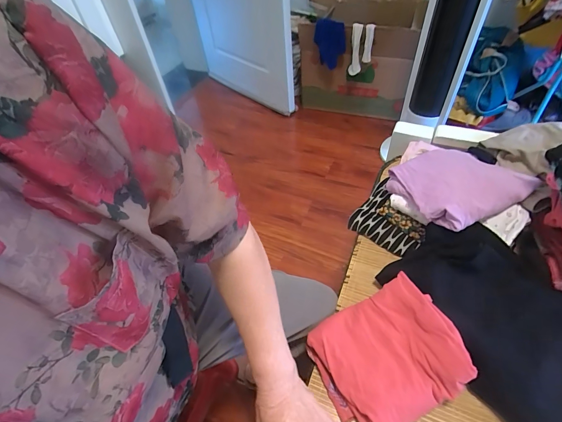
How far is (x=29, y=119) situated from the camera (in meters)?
0.166

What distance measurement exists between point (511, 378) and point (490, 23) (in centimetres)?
134.8

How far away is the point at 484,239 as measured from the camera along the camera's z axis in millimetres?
544

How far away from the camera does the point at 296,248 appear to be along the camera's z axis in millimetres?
1148

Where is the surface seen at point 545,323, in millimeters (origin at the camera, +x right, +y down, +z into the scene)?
(424, 181, 492)

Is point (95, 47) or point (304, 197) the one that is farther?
point (304, 197)

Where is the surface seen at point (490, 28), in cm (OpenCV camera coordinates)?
(85.4, -74.3, 125.1)

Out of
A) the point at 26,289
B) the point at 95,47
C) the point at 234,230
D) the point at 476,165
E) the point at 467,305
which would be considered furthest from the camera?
the point at 476,165

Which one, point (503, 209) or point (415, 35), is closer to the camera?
point (503, 209)

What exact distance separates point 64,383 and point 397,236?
584 mm

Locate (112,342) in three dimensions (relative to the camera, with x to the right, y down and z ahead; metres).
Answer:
(-0.131, 0.102, 0.238)

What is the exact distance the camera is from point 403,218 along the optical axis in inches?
25.07

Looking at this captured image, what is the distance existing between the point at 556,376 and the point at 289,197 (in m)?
0.983

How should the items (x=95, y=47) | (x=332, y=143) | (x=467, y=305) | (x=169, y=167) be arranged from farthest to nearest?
1. (x=332, y=143)
2. (x=467, y=305)
3. (x=169, y=167)
4. (x=95, y=47)

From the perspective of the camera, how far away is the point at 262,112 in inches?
70.90

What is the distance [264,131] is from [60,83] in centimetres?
166.3

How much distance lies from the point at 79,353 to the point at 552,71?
177.0 cm

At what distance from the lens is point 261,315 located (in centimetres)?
37.8

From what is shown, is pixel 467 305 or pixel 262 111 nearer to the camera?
pixel 467 305

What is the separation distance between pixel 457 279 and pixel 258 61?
5.309 feet

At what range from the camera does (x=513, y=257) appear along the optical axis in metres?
0.552

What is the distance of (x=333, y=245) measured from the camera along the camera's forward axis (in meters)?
1.149

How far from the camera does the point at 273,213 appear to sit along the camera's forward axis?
1295 mm
